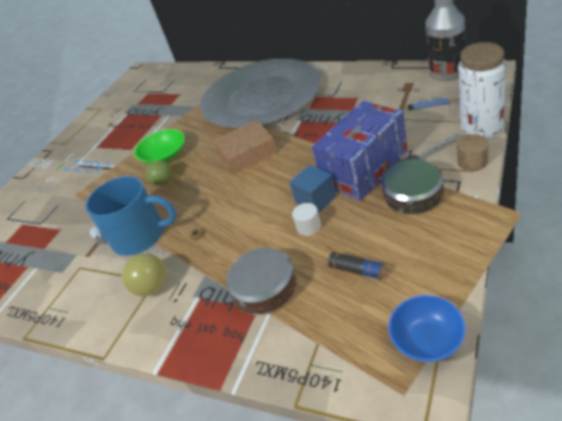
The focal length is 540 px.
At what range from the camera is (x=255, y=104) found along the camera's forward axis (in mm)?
1027

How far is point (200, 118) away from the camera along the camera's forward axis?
1.04 metres

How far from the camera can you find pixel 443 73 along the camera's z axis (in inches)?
36.68

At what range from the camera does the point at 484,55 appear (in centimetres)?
72.7

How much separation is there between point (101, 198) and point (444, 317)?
0.52m

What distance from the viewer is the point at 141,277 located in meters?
0.71

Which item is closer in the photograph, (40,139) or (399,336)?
(399,336)

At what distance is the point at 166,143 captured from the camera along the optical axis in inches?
39.20

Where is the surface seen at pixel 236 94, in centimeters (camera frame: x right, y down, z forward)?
(-8.8, -23.1, 107.0)

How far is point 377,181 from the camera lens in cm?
78.9

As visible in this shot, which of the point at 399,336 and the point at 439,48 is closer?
the point at 399,336

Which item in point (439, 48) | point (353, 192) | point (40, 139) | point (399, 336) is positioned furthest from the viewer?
point (40, 139)

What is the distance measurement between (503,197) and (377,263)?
84.7 cm

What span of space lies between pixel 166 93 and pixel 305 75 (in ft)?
1.01

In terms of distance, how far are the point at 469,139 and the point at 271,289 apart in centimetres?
36.2

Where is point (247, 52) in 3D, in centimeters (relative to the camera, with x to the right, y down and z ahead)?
(-8.3, -39.8, 134.0)

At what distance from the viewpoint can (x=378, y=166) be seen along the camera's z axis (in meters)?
0.78
